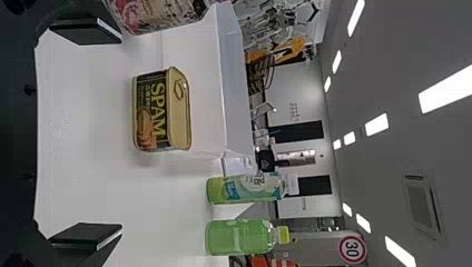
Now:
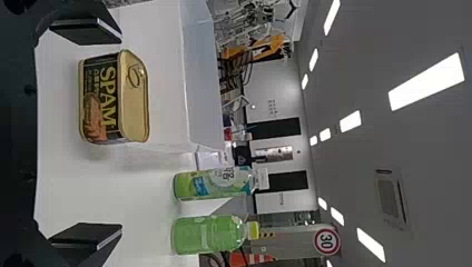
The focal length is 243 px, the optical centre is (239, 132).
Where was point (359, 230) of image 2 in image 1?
[387, 239]
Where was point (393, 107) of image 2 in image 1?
[423, 109]
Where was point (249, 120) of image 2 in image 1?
[271, 124]
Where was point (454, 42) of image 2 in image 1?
out of view
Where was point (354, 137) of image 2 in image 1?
[381, 141]
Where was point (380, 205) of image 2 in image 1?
[410, 213]
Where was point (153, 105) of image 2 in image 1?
[193, 115]
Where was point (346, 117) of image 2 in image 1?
[372, 120]
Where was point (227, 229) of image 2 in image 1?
[259, 233]
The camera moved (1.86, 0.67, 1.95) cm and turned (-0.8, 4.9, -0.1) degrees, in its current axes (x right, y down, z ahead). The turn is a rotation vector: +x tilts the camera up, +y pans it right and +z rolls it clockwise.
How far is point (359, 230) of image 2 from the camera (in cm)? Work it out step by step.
Same point in image 1: (387, 239)
Lens distortion: small
Corrected for the turn = (387, 239) rotated by (0.8, -4.9, 0.1) degrees = (359, 230)
Parallax in x = 359 - 359 = 0 px, too small to triangulate
Depth by eye ≈ 487.0 cm
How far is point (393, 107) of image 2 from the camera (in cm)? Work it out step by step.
Same point in image 1: (423, 109)
Lens distortion: small
Corrected for the turn = (423, 109) rotated by (0.8, -4.9, 0.1) degrees = (392, 107)
Parallax in x = 392 - 393 = -1 px, too small to triangulate
Depth by eye ≈ 315.5 cm
